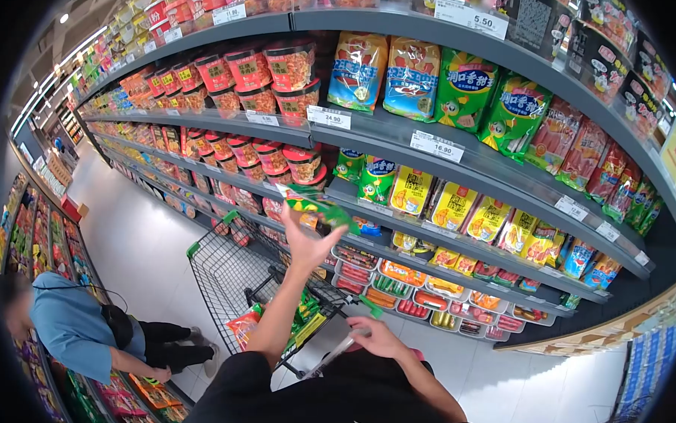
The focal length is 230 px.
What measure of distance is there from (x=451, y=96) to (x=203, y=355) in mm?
1884

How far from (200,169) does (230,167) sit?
26.9 centimetres

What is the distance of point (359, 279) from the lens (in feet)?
3.94

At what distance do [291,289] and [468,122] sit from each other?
1.702ft

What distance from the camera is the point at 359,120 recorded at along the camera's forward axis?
464 mm

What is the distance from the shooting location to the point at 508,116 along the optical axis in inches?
13.93

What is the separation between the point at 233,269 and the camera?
1174 millimetres

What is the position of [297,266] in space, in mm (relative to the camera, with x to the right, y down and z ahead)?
(-81, 110, 450)

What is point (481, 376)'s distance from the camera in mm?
1053

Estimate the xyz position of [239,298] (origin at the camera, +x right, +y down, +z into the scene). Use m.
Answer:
(-0.540, 0.464, 1.117)

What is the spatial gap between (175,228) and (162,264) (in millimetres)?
416

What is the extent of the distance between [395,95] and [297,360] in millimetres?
1480

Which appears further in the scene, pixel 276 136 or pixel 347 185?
pixel 347 185

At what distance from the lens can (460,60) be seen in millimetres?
335

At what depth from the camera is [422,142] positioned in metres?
0.40

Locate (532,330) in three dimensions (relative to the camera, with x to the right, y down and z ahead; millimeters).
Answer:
(1088, 659, 824)

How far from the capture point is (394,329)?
4.715ft

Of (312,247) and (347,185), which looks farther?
(347,185)

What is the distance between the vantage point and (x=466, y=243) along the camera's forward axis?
1.838ft

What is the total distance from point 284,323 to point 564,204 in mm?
649

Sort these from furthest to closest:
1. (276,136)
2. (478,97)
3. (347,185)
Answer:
(347,185) → (276,136) → (478,97)

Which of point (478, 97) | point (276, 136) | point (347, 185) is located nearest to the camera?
point (478, 97)
